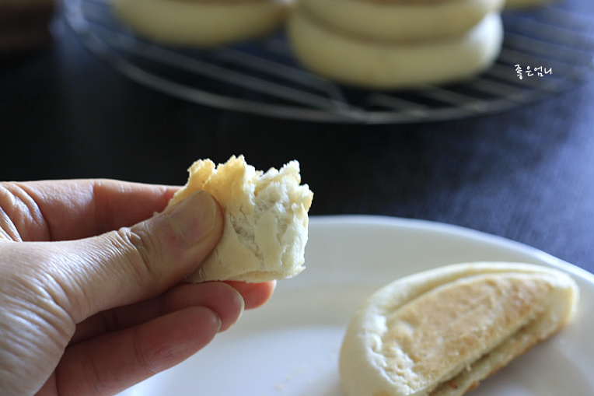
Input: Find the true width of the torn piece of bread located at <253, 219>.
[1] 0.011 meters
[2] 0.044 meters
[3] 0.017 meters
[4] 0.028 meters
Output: 2
